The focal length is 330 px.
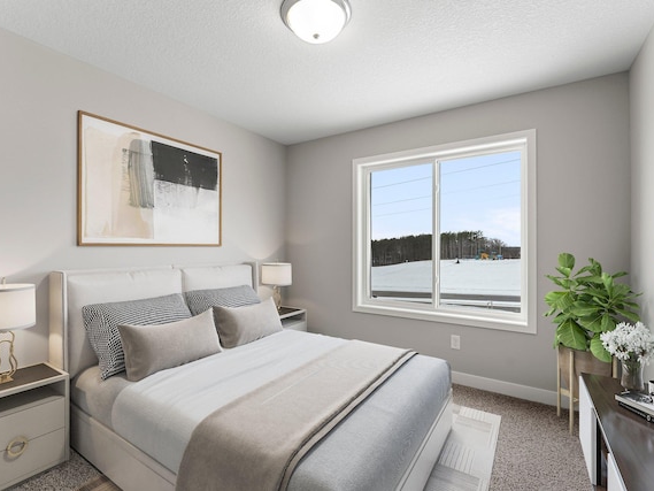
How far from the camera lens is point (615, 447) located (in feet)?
4.32

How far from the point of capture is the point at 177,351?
206 centimetres

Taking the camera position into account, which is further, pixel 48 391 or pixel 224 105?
pixel 224 105

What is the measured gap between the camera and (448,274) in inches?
134

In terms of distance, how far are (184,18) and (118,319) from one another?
188 centimetres

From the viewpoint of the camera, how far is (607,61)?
2400 mm

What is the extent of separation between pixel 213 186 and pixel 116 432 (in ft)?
7.21

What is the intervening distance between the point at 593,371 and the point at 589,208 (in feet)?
3.99

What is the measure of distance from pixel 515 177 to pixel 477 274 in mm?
943

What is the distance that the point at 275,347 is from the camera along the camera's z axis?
2473 mm

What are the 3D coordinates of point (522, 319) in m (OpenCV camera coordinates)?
(1.72, 0.65, 2.99)

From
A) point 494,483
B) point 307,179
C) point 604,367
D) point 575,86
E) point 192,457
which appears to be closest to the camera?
point 192,457

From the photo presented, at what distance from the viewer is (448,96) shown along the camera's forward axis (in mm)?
2925

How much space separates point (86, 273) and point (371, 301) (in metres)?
2.69

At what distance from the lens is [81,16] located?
1891 millimetres

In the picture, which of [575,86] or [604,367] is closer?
[604,367]

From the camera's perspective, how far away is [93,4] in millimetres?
1798

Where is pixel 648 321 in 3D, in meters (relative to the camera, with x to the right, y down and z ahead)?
(1.99, 0.47, 2.12)

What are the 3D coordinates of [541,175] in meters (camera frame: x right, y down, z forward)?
(1.78, -0.58, 2.82)

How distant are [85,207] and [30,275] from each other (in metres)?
0.56

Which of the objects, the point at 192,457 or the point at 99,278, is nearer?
the point at 192,457

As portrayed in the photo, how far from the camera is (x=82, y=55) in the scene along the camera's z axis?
7.42 ft

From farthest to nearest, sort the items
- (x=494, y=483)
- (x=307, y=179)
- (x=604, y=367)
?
(x=307, y=179) → (x=604, y=367) → (x=494, y=483)
